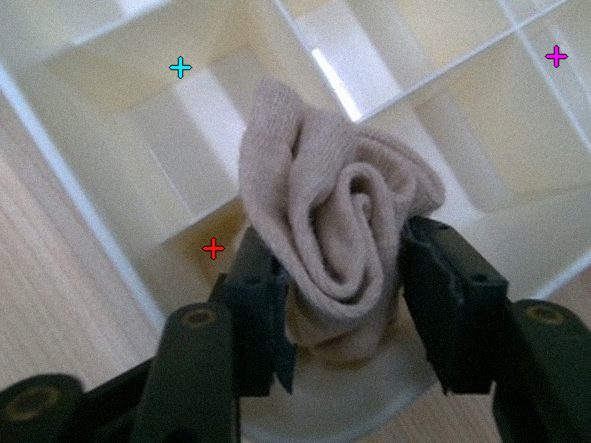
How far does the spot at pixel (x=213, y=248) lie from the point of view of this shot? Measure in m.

About 0.152 m from the camera.

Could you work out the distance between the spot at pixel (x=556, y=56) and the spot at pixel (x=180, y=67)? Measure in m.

About 0.161 m.

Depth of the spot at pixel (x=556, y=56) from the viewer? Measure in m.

0.172 m.

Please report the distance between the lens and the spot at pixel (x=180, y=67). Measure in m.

Estimated at 0.150 m.

